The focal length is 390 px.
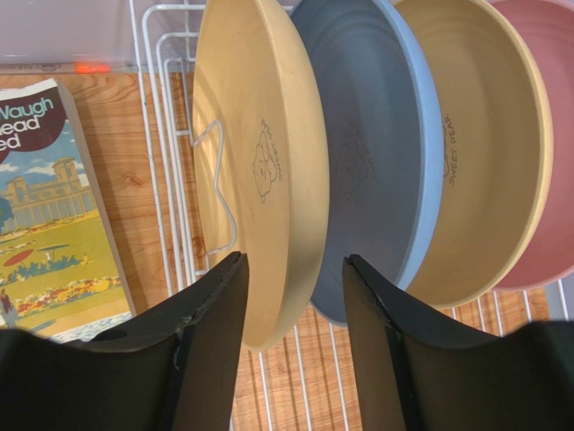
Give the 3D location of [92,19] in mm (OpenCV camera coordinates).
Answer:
(-132, -133, 261)

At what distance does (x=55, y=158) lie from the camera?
26.7cm

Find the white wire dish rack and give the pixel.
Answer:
(156, 161)

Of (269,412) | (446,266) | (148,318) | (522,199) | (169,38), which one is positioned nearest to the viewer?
(148,318)

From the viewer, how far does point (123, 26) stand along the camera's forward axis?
0.896 feet

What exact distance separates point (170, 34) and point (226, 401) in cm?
27.1

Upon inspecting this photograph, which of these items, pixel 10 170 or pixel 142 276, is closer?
pixel 10 170

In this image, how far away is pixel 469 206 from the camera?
9.18 inches

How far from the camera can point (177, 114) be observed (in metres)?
0.319

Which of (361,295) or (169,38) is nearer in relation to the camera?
(361,295)

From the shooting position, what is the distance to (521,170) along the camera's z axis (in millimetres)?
191

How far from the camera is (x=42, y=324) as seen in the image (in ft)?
0.839

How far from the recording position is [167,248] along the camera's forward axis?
303 mm

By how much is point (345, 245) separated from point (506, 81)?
0.399 feet

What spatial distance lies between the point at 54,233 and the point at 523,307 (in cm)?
43.8

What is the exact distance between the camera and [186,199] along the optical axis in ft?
1.026

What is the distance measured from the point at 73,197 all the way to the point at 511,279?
0.995 feet

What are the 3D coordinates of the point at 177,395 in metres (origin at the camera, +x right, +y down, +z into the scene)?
(-0.019, 0.031, 0.066)
